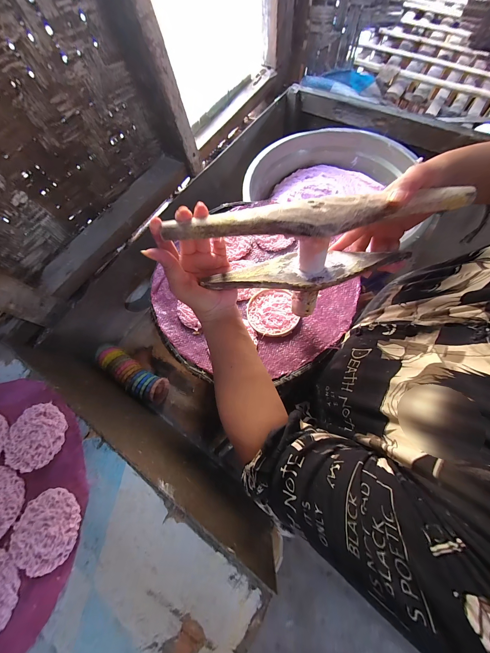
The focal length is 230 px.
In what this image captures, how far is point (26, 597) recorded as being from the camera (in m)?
0.26

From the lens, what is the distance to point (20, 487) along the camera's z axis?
29.2 cm

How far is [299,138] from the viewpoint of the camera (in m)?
0.59

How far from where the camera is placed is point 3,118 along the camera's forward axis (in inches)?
15.17

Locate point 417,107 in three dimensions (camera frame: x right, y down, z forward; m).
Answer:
(0.515, -0.655, 0.680)

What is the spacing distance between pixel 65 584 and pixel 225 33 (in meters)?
1.49

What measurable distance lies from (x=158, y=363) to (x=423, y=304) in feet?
1.80

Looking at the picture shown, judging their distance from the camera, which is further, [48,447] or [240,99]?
[240,99]

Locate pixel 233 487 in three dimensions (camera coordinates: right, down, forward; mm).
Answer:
(-22, 301, 425)

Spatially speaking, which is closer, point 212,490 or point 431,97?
point 212,490

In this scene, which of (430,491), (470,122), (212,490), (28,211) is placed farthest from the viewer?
(470,122)

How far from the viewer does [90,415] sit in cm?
33.4

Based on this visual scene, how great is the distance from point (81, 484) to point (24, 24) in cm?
67.7

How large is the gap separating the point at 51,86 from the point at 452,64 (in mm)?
1065

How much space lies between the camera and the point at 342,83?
28.18 inches

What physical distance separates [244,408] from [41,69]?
0.65 m

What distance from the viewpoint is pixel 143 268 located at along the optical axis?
1.765ft

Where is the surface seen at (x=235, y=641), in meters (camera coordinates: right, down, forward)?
(-0.009, 0.323, 0.233)

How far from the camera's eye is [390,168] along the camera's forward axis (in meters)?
0.58

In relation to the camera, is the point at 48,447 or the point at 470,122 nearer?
the point at 48,447

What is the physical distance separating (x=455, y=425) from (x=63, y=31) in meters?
0.75

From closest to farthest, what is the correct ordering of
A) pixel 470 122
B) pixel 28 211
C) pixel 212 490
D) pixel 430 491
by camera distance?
1. pixel 430 491
2. pixel 212 490
3. pixel 28 211
4. pixel 470 122

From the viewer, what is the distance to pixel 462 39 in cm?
71.6
